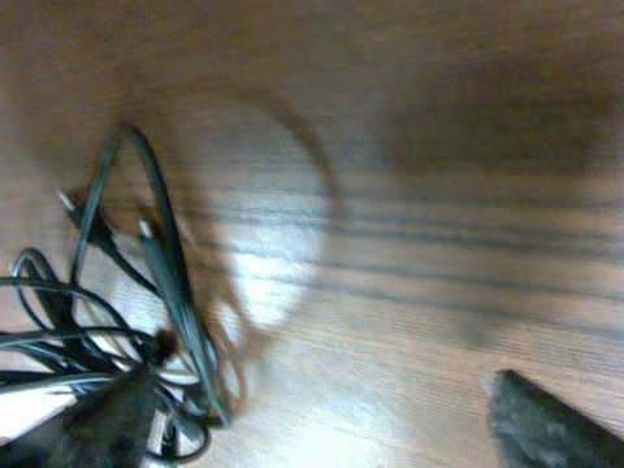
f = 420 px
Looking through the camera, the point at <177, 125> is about 12.0 cm away.
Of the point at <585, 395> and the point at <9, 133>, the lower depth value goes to the point at <585, 395>.
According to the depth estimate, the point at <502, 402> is 8.7 cm from the camera.
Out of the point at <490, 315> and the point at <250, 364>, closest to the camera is the point at <490, 315>.
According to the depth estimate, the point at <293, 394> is 16.4 cm from the camera.
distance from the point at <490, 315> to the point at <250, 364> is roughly 10.3 cm
